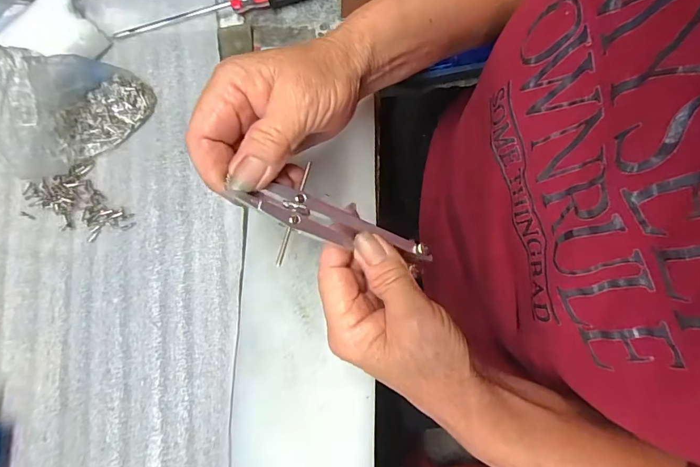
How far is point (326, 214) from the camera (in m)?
0.212
